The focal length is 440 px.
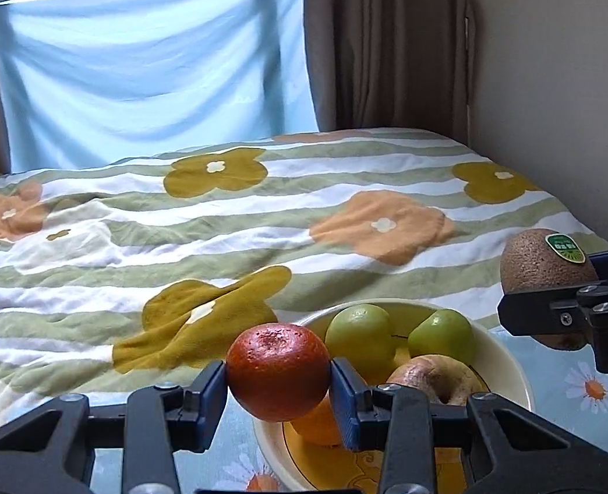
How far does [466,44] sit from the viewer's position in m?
1.274

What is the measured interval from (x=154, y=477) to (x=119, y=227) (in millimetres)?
901

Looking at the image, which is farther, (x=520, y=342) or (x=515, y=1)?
(x=515, y=1)

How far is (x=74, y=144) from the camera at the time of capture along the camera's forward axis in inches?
53.83

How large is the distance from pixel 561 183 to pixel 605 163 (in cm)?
18.0

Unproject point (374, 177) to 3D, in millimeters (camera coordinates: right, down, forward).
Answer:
(171, -170, 1040)

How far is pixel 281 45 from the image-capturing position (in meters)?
1.408

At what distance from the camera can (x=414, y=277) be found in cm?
72.1

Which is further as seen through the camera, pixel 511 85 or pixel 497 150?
pixel 497 150

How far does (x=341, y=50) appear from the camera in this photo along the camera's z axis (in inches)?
53.18

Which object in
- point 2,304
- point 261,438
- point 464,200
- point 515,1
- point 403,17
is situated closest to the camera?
point 261,438

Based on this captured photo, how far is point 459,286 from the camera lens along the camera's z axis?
69.5cm

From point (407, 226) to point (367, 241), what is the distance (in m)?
0.101

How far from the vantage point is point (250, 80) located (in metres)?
1.443

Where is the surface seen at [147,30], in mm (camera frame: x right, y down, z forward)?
(-509, -732, 1256)

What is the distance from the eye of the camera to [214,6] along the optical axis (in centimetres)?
127.8

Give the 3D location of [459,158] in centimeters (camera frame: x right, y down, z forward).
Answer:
(43.8, -25.1, 115.4)

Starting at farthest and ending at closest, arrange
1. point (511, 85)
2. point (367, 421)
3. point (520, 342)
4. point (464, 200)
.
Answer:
1. point (511, 85)
2. point (464, 200)
3. point (520, 342)
4. point (367, 421)

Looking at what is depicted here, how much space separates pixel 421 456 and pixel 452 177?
1.061 m

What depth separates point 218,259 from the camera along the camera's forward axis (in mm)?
787

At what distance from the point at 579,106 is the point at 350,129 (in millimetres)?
717

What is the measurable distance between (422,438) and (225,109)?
151.0cm

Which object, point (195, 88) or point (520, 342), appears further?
point (195, 88)
